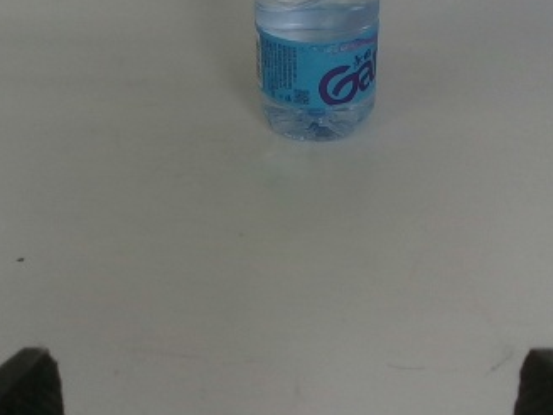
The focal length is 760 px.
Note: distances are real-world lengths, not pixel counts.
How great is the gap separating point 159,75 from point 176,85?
20mm

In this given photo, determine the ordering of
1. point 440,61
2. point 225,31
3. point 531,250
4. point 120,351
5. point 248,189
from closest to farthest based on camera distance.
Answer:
1. point 120,351
2. point 531,250
3. point 248,189
4. point 440,61
5. point 225,31

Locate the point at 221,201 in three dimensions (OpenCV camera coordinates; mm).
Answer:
(-28, -3, 386)

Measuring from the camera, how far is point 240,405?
0.285 m

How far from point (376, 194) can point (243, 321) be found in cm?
10.8

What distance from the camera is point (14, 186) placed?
0.400 meters

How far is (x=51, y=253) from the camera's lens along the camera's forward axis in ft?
1.166

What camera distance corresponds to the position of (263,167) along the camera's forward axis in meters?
0.408

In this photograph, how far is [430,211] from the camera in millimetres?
374

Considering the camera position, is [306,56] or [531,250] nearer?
[531,250]

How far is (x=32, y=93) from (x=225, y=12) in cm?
16.6

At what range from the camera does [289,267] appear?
0.344 metres

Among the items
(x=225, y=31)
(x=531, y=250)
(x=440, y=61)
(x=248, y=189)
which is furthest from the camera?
(x=225, y=31)

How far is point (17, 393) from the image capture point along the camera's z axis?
0.097 metres

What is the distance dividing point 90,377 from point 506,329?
0.167 metres

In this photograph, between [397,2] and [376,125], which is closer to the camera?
[376,125]

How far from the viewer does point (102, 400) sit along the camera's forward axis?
0.287 meters

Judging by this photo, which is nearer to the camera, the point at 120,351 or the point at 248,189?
the point at 120,351

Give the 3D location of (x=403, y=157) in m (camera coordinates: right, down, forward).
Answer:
(0.068, -0.027, 0.412)

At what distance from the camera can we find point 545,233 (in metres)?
0.359

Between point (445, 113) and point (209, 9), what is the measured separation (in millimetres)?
221

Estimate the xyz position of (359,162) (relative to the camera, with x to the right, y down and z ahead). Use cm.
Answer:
(4.5, -2.4, 41.0)

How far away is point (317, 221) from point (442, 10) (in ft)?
0.876
